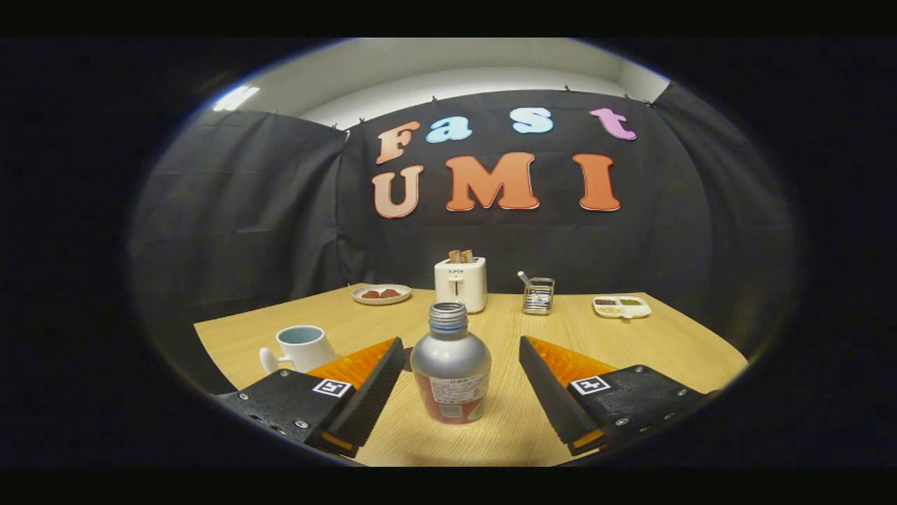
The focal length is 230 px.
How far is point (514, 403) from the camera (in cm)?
23.4
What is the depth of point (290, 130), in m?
0.746
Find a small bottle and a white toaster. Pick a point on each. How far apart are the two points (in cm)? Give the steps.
Small bottle: pixel (450, 355), depth ≈ 17.7 cm
White toaster: pixel (459, 278), depth ≈ 61.7 cm
Difference across the image ≈ 4.2 cm
Depth difference = 61.7 − 17.7 = 44.0 cm
Total distance = √(difference across the image² + depth difference²) = √(4.2² + 44.0²) = 44.2 cm
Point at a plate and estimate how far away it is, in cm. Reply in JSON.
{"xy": [394, 286], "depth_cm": 91.1}
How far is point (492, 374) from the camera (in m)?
0.315
